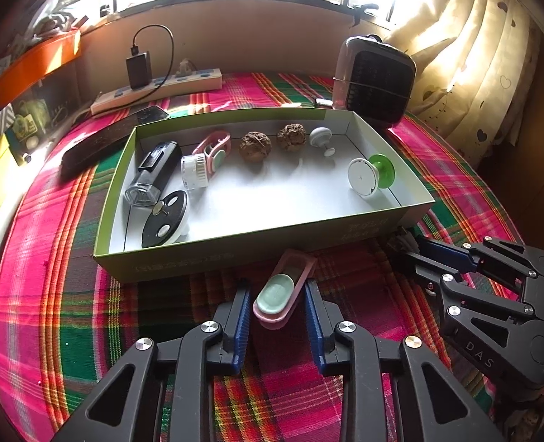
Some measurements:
So how far away from us is the plaid cloth at pixel (98, 308) in this picture, in centimetres?

About 10.4 centimetres from the camera.

Is pixel (128, 315) nearer the camera than pixel (440, 362), or is it the reverse?

Closer: pixel (440, 362)

What's the range from the camera to the pink clip at pixel (282, 290), in centimetres?

Around 10.5 centimetres.

Let me know the depth of pixel (146, 65). I need it in centimetres.

It's about 27.1 centimetres away.

How far back from the lens is pixel (144, 142), in centimetres?

Roughly 18.7 centimetres.

I want the depth gap: how far behind pixel (327, 242) is pixel (214, 43), in centimetres?

Depth difference is 23.0 centimetres.

